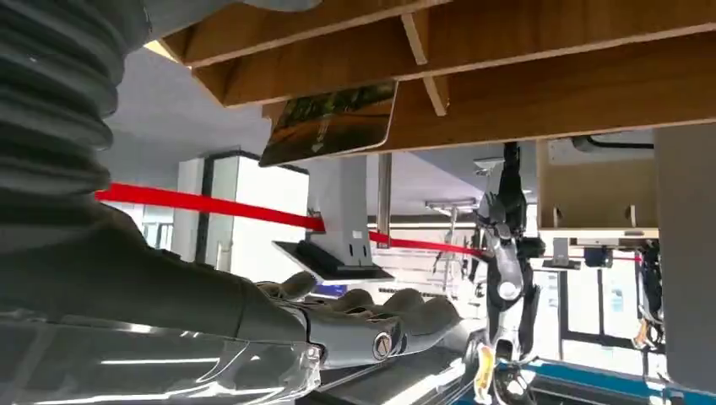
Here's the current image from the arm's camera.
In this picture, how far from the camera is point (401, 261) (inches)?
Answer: 314.0 in.
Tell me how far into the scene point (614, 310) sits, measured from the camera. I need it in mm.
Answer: 6481 mm.
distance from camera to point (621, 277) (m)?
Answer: 6.443 m.
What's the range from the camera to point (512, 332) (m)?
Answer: 1.704 m.
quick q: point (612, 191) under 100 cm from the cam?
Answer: No.
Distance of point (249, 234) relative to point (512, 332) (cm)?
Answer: 247.0 cm.
